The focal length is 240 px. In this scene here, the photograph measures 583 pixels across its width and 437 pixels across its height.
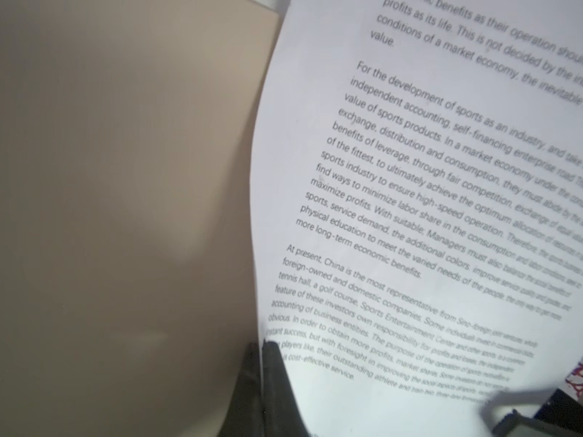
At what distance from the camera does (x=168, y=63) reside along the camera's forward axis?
69mm

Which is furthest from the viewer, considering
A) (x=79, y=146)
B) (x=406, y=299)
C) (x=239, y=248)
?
(x=406, y=299)

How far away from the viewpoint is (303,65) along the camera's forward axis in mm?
90

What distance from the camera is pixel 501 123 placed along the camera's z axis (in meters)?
0.10

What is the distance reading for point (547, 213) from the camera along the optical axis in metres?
0.11

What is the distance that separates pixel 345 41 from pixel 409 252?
81 mm

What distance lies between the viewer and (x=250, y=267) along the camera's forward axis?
0.09 m

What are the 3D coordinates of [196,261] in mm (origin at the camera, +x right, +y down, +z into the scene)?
(-32, 13, 79)

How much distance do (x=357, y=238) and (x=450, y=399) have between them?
3.68 inches

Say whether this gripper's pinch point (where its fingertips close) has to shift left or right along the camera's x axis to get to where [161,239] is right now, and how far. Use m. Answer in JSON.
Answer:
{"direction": "left", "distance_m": 0.028}

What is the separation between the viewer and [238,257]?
9.0 centimetres

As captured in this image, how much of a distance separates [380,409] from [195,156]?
0.449 feet

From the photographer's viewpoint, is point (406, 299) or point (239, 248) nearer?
point (239, 248)

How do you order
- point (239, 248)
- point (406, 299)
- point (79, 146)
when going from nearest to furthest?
1. point (79, 146)
2. point (239, 248)
3. point (406, 299)

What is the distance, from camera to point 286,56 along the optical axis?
89mm

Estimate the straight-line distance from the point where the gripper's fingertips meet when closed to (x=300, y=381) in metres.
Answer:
0.03

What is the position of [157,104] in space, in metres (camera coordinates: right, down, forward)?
(-0.040, -0.032, 0.068)

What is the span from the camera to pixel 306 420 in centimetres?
11.6

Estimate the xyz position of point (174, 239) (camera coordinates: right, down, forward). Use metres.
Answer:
(-0.037, 0.006, 0.074)

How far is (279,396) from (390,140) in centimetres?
8.9

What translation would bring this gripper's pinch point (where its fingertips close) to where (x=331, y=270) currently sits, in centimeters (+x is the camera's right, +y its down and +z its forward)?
(2.8, -3.0, 1.2)

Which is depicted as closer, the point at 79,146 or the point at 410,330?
the point at 79,146

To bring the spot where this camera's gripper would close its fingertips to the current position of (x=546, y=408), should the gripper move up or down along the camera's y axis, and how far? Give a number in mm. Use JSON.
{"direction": "down", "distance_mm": 41}

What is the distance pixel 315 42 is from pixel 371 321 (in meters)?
0.11

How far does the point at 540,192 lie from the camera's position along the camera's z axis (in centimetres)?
10.8

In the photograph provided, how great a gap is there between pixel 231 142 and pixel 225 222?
0.085 feet

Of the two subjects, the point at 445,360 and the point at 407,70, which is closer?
the point at 407,70
